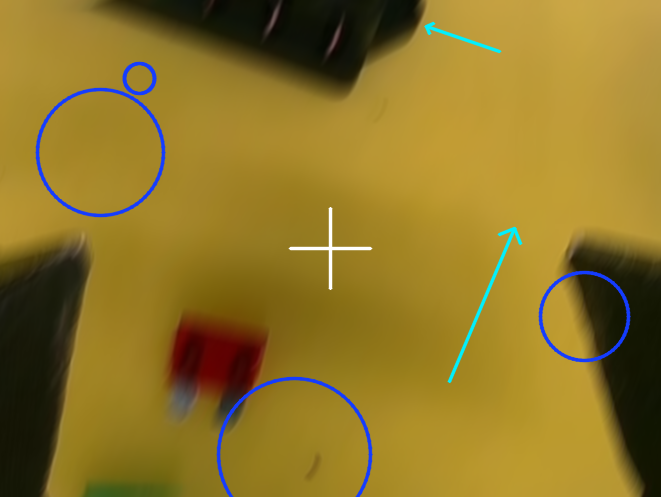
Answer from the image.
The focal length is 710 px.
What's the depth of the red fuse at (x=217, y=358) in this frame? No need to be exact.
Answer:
14 cm
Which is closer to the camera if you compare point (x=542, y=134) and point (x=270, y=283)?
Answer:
point (x=270, y=283)
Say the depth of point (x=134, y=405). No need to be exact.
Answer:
14 cm
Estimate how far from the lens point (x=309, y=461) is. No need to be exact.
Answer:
14 cm
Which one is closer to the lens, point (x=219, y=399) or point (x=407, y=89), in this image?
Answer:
point (x=219, y=399)
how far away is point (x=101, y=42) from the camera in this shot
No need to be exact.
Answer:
16 cm
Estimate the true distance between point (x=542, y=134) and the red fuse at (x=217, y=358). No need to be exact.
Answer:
10 cm
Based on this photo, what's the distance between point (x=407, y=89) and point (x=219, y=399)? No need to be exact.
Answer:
9 cm
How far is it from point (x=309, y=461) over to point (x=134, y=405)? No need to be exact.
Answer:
4 cm
